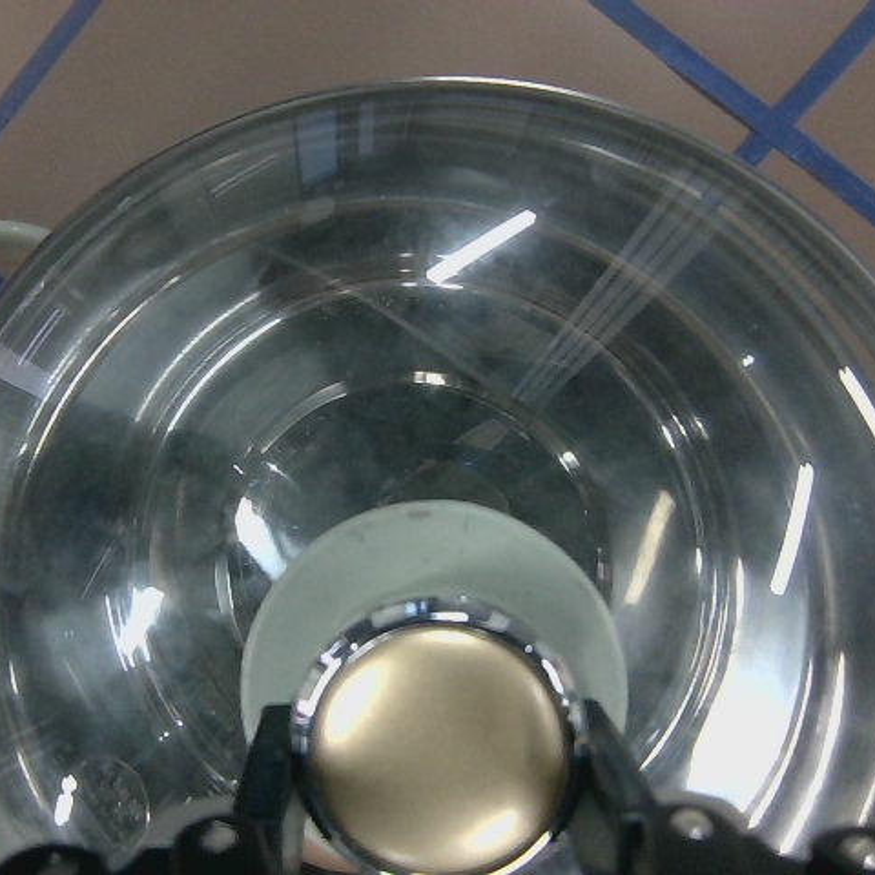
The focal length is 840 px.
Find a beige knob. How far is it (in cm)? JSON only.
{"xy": [440, 746], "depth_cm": 13.8}
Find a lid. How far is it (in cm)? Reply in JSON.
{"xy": [321, 383], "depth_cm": 27.7}
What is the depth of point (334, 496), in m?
0.285
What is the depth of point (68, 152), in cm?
34.2
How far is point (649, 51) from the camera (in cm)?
31.7
